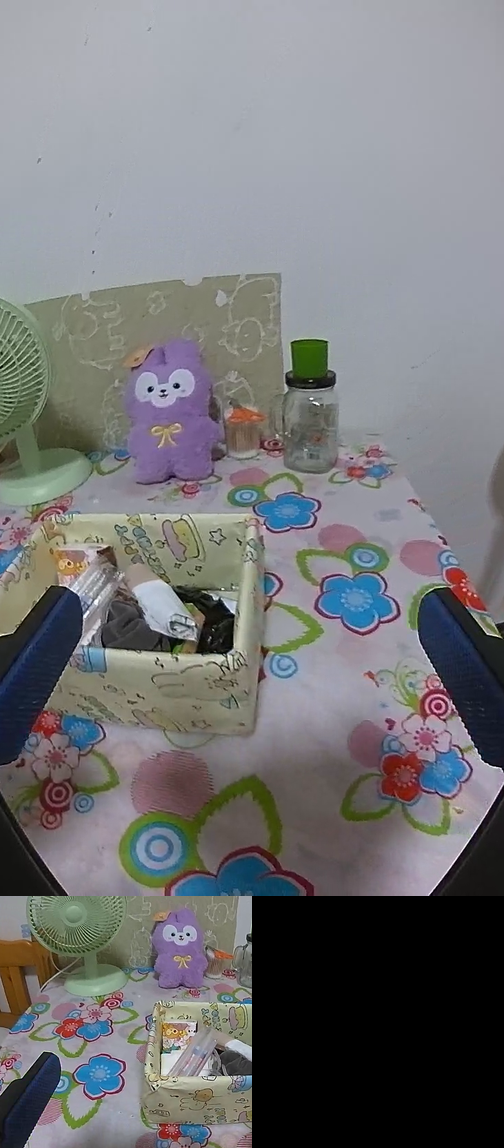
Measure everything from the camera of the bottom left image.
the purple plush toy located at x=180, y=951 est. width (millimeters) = 126
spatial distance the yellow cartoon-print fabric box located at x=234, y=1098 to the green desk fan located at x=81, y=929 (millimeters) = 405
